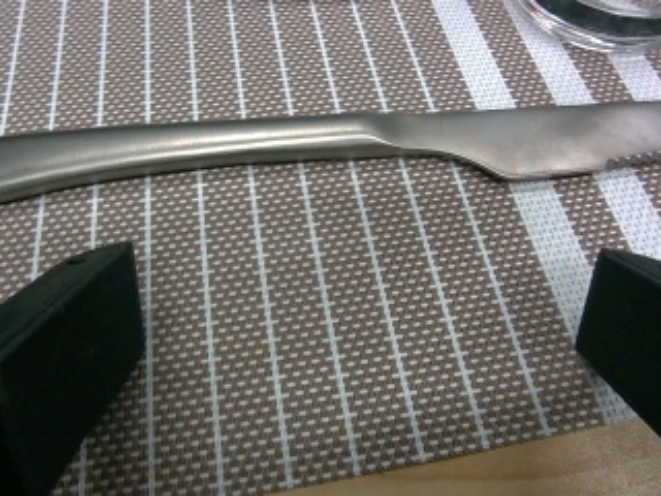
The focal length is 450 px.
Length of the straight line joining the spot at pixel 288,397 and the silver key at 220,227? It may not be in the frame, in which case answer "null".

null

Judging from the image, how far is the spot at pixel 527,339 from the striped placemat at 315,342? It may not be in the frame, in which case answer "null".

1.8 inches

